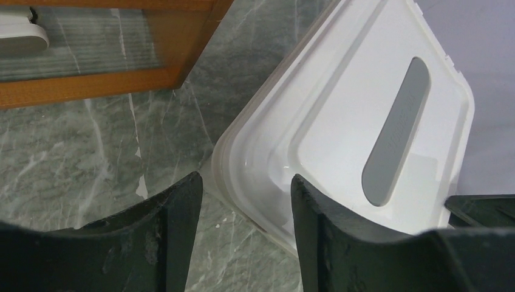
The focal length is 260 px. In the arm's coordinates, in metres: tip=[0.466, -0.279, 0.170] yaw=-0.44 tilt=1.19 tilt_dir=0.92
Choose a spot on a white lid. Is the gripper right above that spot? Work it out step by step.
White lid: at (354, 120)
Where the gripper would land: (246, 178)
Gap right in the image ≈ 0.088 m
Gap up in the image ≈ 0.050 m
Image right, in the arm's axes = (cos(yaw), sin(yaw)) = (cos(-0.44), sin(-0.44)) = (0.905, -0.426)
Image up, in the arm's axes = (-sin(yaw), cos(yaw)) = (0.426, 0.905)
Move = gap right × image right + gap up × image up = 0.088 × (0.905, -0.426) + 0.050 × (0.426, 0.905) = (0.101, 0.008) m
Goal = tip + move = (0.466, -0.279) + (0.101, 0.008) = (0.567, -0.271) m
Length of the move = √(0.101² + 0.008²) = 0.101 m
Lined up (within 0.02 m)? 0.101 ≥ 0.02, so no
